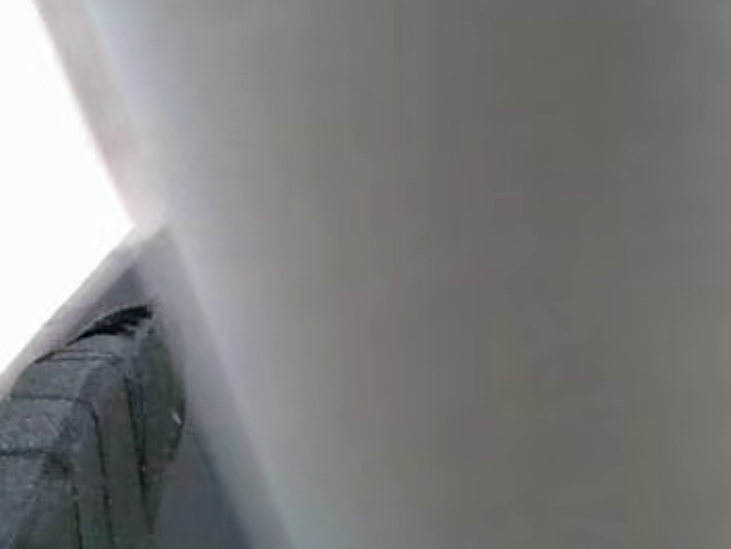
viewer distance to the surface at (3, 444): 7.1 centimeters
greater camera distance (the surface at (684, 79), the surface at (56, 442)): The surface at (56, 442)
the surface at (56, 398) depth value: 7.6 centimeters
